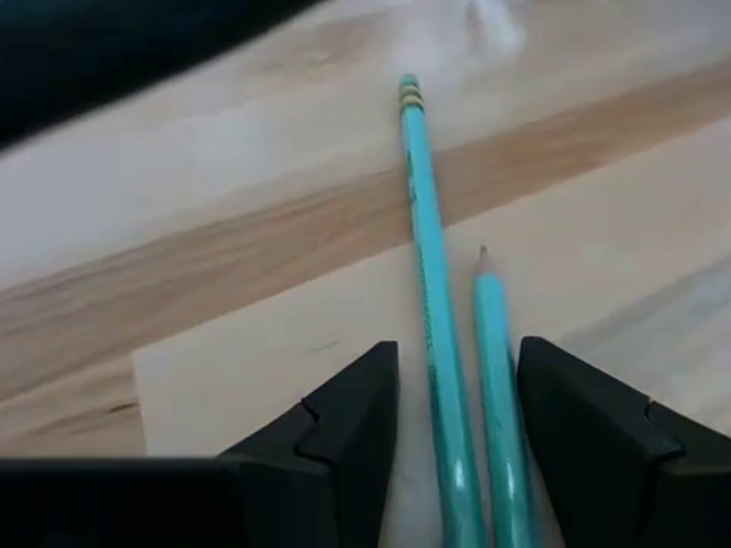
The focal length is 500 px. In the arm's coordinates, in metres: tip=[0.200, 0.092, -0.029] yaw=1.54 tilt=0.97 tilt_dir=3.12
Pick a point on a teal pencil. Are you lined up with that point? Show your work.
Teal pencil: pixel (433, 289)
Where the gripper would land, going straight down: (463, 364)
Offset right in the image ≈ -0.005 m
Offset up in the image ≈ 0.014 m
Image right, in the arm's axes = (cos(yaw), sin(yaw)) = (cos(1.54), sin(1.54)) = (0.031, 1.000)
Image up, in the arm's axes = (-sin(yaw), cos(yaw)) = (-1.000, 0.031)
Move = offset right · image right + offset up · image up = -0.005 · (0.031, 1.000) + 0.014 · (-1.000, 0.031) = (-0.014, -0.005) m
Goal = tip + move = (0.200, 0.092) + (-0.014, -0.005) = (0.186, 0.087) m
Length of the move = √((-0.014)² + (-0.005)²) = 0.015 m
Lined up (within 0.02 m)? 0.015 < 0.02, so yes
